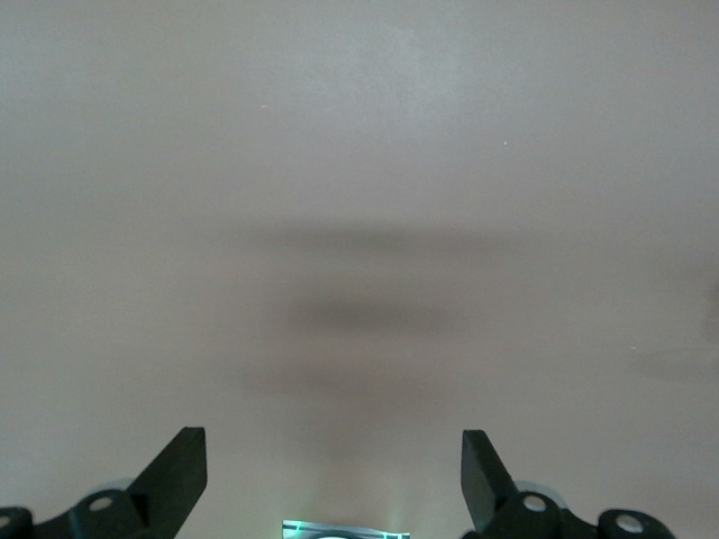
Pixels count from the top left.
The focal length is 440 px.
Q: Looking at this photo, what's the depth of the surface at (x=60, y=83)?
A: about 49.0 cm
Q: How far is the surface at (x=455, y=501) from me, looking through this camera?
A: about 64.1 cm
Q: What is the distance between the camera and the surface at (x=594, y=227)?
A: about 50.3 cm
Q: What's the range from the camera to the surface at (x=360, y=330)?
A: about 56.3 cm
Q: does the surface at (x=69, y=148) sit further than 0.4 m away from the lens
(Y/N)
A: Y
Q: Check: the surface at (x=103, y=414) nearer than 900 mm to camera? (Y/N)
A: Y
